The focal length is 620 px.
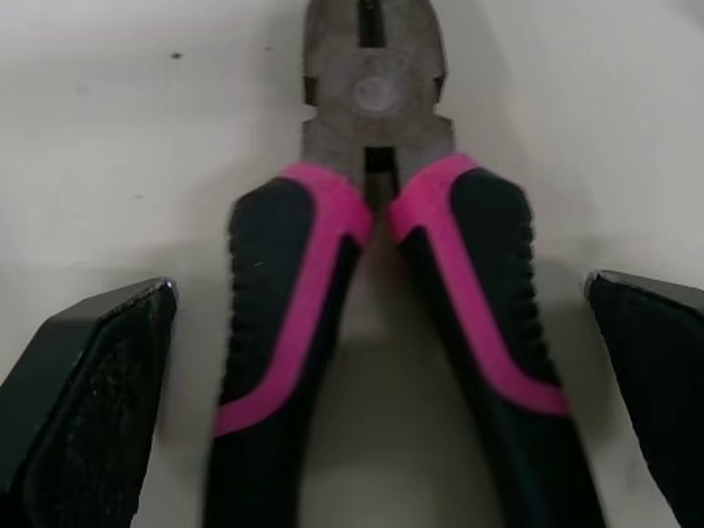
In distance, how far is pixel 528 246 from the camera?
88 mm

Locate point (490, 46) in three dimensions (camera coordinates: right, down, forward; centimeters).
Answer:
(2.7, -4.2, 11.9)

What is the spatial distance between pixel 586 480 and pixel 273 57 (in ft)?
0.29

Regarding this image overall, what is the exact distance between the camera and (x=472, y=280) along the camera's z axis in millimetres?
84

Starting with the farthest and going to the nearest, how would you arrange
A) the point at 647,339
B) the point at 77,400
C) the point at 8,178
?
the point at 8,178 → the point at 647,339 → the point at 77,400

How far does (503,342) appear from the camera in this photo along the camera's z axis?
82mm

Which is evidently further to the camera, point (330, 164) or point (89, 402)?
point (330, 164)

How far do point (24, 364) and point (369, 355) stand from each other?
52 millimetres

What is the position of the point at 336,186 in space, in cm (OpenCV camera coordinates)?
(-0.2, -1.1, 8.8)

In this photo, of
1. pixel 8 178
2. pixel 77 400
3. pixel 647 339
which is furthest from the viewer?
pixel 8 178

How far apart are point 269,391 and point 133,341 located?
0.02 m

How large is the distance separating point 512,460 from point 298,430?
0.03m

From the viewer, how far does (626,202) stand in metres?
0.11

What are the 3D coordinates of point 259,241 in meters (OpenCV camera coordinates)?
(-0.013, -0.003, 0.084)

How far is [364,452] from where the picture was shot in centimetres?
9.5

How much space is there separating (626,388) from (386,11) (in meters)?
0.07

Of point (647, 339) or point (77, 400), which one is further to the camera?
point (647, 339)

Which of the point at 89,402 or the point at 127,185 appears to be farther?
the point at 127,185

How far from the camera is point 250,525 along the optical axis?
0.07 m

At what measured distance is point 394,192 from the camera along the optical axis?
95mm

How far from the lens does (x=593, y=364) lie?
0.10m

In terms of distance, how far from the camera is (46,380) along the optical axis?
0.06 metres

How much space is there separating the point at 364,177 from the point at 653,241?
0.05 meters
